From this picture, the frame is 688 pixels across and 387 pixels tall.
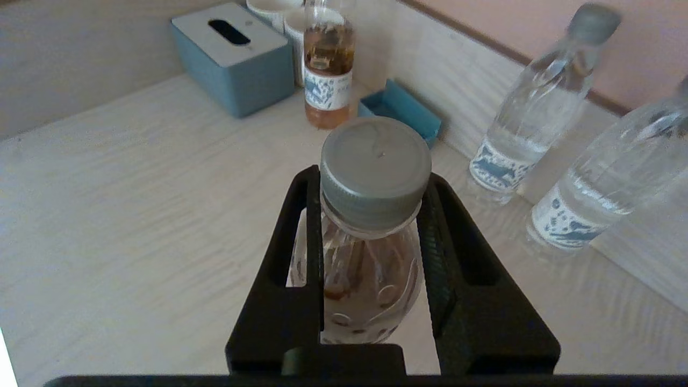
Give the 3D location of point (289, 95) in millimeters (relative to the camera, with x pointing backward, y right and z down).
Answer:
(-537, -86, -155)

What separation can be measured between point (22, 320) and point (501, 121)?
0.503m

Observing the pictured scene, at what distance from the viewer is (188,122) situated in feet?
1.640

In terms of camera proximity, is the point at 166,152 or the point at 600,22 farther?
the point at 166,152

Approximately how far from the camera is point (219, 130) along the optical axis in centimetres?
49.3

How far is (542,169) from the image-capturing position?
0.391 meters

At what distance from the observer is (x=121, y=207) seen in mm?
407

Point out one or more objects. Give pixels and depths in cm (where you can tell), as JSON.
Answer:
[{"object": "grey cap", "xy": [375, 166], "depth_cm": 10.8}, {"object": "dark-tea bottle", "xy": [368, 253]}, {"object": "blue tissue box", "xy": [233, 57], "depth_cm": 45.1}, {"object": "half-full tea bottle", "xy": [328, 70], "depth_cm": 42.6}, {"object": "small blue tray", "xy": [400, 109], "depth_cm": 49.1}]

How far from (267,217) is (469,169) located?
0.247m

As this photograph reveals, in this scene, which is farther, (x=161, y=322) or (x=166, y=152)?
(x=166, y=152)

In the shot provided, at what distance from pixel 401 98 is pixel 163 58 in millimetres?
373

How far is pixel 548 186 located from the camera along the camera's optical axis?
1.305 ft

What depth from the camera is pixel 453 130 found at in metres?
0.467

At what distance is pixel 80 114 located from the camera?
1.644ft

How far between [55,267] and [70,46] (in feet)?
0.959

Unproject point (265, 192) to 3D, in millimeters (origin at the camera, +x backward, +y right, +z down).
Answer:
(-428, -99, -3)

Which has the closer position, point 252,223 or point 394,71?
point 252,223

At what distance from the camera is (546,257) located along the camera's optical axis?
15.20 inches
